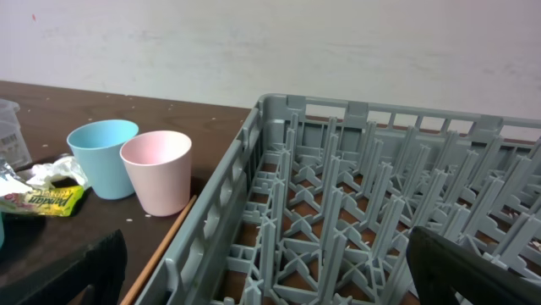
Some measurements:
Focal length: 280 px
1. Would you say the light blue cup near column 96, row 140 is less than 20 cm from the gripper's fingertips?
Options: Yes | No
No
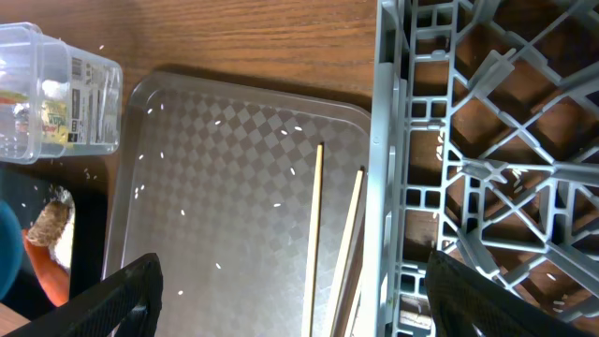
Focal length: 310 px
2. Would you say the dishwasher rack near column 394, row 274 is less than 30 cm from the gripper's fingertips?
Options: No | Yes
Yes
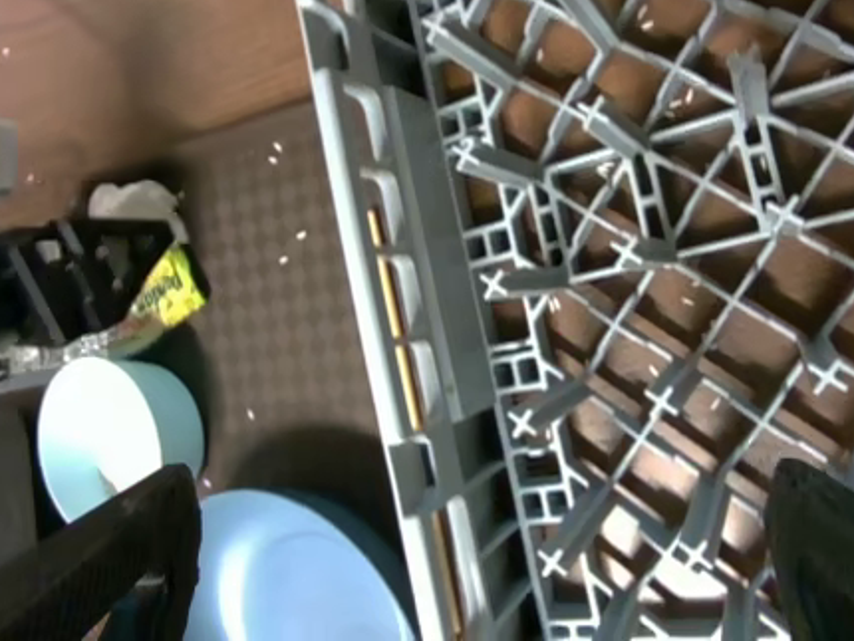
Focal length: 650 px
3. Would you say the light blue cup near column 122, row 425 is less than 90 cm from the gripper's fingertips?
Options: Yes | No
Yes
